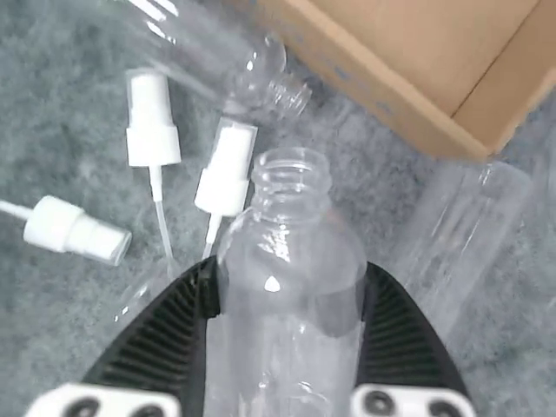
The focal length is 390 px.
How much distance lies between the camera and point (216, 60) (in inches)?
6.49

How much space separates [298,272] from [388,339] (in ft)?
0.102

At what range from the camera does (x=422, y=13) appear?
0.626ft

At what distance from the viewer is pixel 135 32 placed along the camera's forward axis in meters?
0.172

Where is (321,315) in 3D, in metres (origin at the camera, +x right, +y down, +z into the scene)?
(0.010, 0.032, 0.116)

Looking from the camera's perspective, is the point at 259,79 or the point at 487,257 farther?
the point at 487,257

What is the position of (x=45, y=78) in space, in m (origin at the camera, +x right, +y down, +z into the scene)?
(-0.114, -0.062, 0.186)

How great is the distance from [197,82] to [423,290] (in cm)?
15.5

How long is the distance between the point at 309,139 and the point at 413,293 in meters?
0.100

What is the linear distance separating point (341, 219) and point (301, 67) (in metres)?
0.078

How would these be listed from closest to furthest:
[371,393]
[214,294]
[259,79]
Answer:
[371,393]
[214,294]
[259,79]

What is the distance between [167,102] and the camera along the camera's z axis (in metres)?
0.178

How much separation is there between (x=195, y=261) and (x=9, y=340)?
0.103 metres

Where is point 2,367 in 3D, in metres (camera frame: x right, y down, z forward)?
(-0.146, 0.082, 0.200)

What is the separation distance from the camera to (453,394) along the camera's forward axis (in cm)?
7.7

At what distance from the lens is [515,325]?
21.9 centimetres

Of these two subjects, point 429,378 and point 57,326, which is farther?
point 57,326

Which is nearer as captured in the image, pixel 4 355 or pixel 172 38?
pixel 172 38

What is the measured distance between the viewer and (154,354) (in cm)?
8.9

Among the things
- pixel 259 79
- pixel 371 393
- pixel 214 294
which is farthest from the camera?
pixel 259 79

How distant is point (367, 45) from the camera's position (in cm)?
19.1

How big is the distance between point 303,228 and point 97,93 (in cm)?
13.4

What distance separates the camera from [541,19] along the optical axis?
0.179 m
